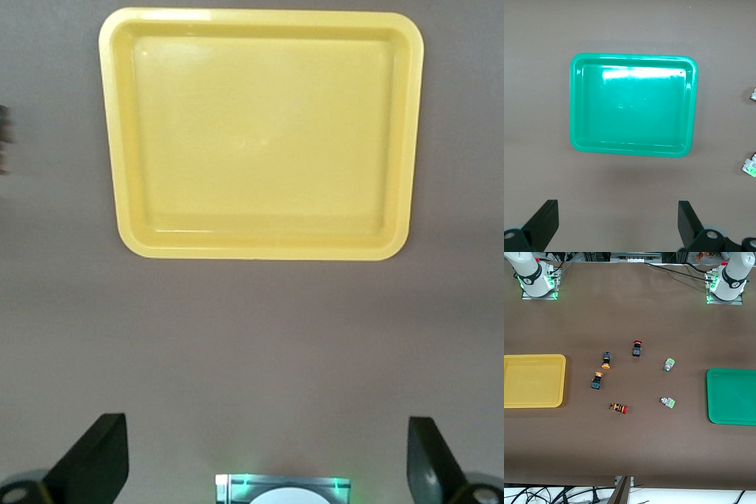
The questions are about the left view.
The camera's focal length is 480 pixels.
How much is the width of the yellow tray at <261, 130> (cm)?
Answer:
roughly 33.6 cm
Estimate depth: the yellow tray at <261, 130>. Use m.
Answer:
roughly 0.540 m
